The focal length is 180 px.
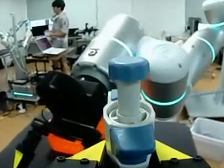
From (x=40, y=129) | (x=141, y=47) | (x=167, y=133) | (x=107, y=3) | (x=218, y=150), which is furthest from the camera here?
(x=107, y=3)

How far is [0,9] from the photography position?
452.2cm

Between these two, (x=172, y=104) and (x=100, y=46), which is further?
(x=172, y=104)

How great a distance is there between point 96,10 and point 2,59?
10.787ft

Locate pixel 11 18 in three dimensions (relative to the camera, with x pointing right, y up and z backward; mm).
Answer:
(-3438, 2146, -5072)

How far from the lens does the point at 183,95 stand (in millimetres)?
359

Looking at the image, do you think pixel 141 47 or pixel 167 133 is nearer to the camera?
pixel 141 47

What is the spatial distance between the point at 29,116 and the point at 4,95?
21.75 inches

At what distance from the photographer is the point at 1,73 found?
4329 mm

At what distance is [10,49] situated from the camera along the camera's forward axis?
2.51m

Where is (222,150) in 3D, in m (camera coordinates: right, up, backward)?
(0.936, -0.594, -1.258)

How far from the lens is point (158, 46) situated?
1.080ft

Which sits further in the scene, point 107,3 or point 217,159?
point 107,3

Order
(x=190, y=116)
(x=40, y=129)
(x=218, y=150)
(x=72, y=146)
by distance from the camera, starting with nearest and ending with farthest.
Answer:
(x=40, y=129), (x=72, y=146), (x=218, y=150), (x=190, y=116)

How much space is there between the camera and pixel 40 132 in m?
0.27

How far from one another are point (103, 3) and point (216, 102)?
4.10 metres

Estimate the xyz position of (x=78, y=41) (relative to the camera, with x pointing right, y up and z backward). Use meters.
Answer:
(-0.812, 0.993, -4.134)

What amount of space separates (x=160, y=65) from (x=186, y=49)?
7.17 inches

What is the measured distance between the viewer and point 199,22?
460.6 cm

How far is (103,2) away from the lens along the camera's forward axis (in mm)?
4847

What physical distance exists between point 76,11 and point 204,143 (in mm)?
5202

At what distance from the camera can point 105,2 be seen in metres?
4.81

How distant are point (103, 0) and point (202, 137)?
4.63 m
